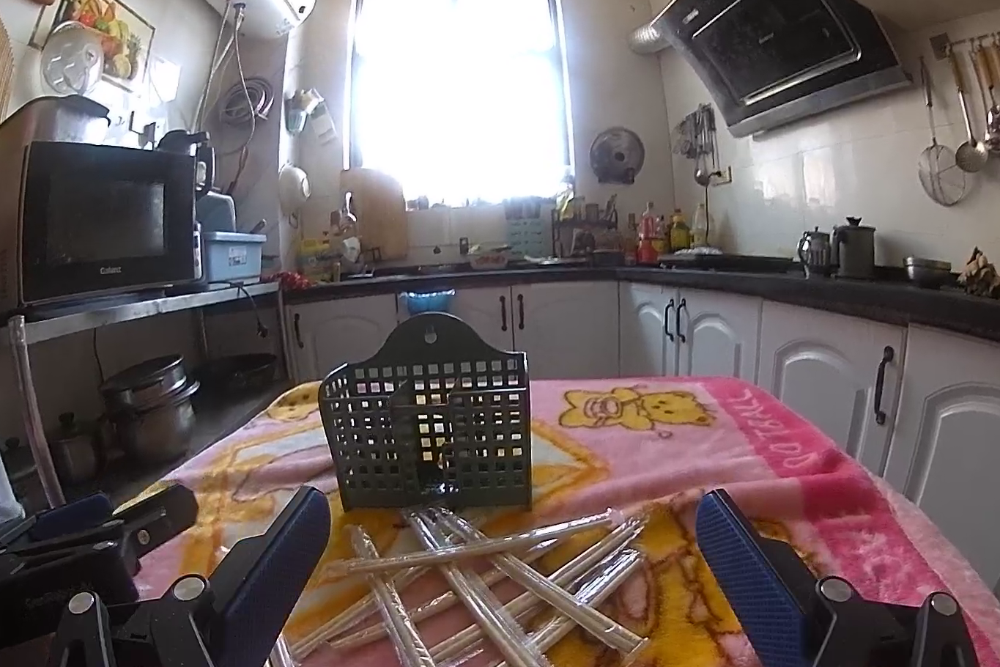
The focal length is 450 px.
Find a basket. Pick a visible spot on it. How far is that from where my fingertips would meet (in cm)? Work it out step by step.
Where the fingertips would meet: pixel (517, 493), depth ≈ 12.9 cm
Basket: pixel (426, 451), depth ≈ 37.7 cm
Forward = object depth − fingertip depth = 37.7 − 12.9 = 24.8 cm
Right of the fingertips ≈ -7.6 cm
Down from the fingertips ≈ 3.4 cm
Distance = √(forward² + right² + down²) = √(24.8² + (-7.6)² + 3.4²) = 26.2 cm
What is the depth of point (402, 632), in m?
0.22
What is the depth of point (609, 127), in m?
2.05
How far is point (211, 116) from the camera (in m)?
1.32
